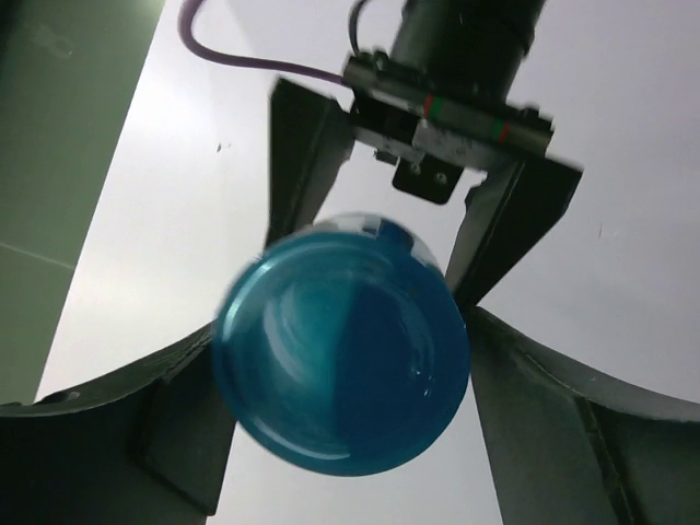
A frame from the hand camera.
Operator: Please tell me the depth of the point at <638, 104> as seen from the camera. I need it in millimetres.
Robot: I'd estimate 438 mm.
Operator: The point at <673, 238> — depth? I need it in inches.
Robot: Around 16.0 in.
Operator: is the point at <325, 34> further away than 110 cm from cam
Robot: No
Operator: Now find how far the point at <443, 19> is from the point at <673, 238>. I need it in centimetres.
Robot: ~36.8 cm
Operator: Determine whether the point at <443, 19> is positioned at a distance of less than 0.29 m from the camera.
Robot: Yes
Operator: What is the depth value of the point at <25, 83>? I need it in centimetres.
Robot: Looks like 189.2 cm.
